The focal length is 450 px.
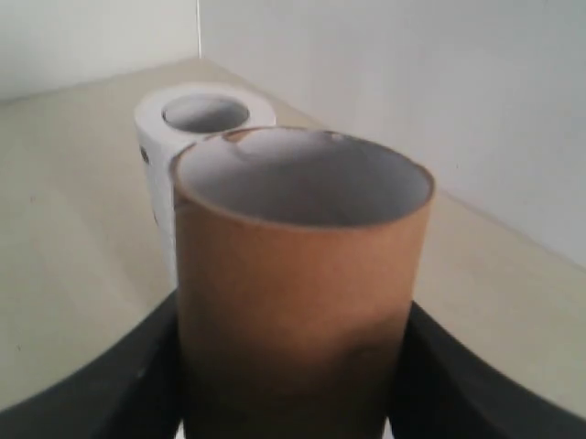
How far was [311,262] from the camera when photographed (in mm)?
66

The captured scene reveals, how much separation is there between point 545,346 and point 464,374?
42.6 cm

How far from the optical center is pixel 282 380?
75 millimetres

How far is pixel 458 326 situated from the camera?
1.461 feet

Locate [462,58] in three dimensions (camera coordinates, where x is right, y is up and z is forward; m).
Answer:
(0.196, 0.163, 0.522)

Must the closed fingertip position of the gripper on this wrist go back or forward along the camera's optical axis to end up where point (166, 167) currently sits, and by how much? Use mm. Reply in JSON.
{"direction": "forward", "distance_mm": 124}

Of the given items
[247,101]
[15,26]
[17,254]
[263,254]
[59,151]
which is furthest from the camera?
[15,26]

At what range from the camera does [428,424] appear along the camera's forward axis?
8.2cm

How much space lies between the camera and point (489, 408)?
0.220 feet

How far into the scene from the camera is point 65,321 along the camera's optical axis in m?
0.425

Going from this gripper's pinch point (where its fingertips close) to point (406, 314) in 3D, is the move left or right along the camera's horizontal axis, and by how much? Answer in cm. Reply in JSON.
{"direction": "right", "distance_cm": 2.4}

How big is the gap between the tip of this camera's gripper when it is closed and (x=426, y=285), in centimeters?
39.6

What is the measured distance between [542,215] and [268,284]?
55.0 cm

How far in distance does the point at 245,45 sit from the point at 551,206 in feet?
1.812

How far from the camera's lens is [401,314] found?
8.5 centimetres

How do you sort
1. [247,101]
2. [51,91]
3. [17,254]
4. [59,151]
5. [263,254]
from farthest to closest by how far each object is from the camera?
[51,91] > [59,151] > [17,254] > [247,101] > [263,254]

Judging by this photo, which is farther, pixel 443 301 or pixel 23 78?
pixel 23 78

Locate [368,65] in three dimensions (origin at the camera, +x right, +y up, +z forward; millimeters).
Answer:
(106, 187, 623)

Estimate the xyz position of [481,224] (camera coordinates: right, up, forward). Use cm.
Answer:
(24.0, -3.0, 57.5)

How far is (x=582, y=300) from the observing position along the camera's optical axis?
481 mm

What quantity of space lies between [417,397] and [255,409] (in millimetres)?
32

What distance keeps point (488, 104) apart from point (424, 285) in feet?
0.726

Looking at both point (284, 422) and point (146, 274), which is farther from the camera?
point (146, 274)

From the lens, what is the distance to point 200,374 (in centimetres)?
8.4

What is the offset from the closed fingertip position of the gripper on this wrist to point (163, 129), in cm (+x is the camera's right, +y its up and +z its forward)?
(-7.0, 7.1, 12.8)

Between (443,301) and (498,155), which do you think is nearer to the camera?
(443,301)

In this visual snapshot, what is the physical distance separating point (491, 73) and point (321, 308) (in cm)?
51.1
